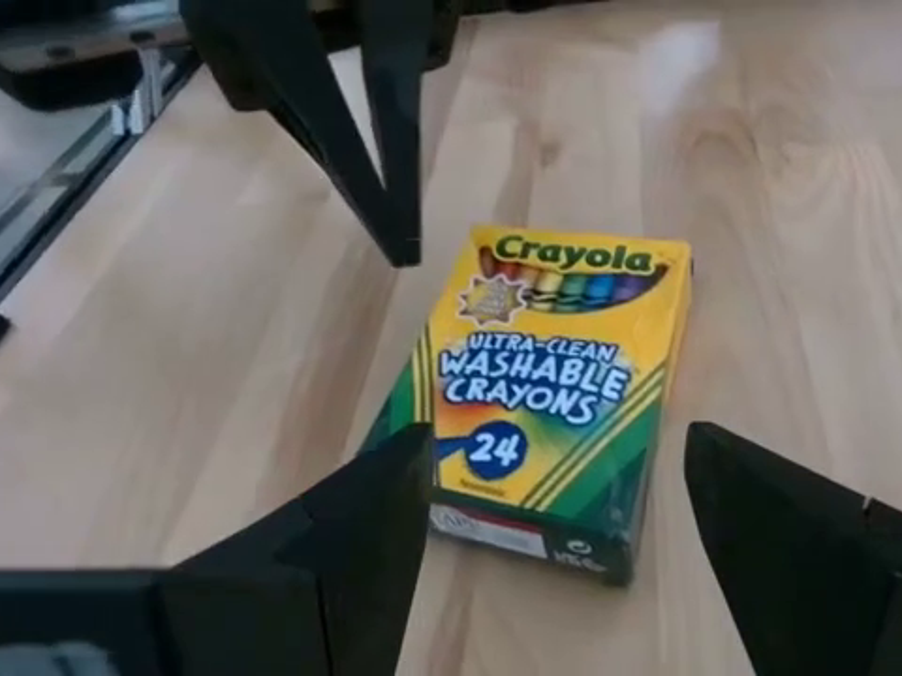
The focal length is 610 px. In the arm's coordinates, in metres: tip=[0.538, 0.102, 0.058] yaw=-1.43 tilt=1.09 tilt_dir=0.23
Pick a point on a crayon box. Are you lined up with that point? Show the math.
Crayon box: at (536, 378)
Where the gripper would land, going straight down: (577, 537)
Offset right in the picture ~ -0.008 m
Offset up in the picture ~ 0.044 m
Picture right, in the arm's axes = (cos(yaw), sin(yaw)) = (cos(-1.43), sin(-1.43)) = (0.140, -0.990)
Picture up, in the arm's axes = (-sin(yaw), cos(yaw)) = (0.990, 0.140)
Move = offset right * picture right + offset up * picture up = -0.008 * (0.140, -0.990) + 0.044 * (0.990, 0.140) = (0.042, 0.014) m
Goal = tip + move = (0.538, 0.102) + (0.042, 0.014) = (0.580, 0.116) m
Distance to move = sqrt(0.042**2 + 0.014**2) = 0.044 m
Lined up (within 0.02 m)? 0.044 >= 0.02, so no
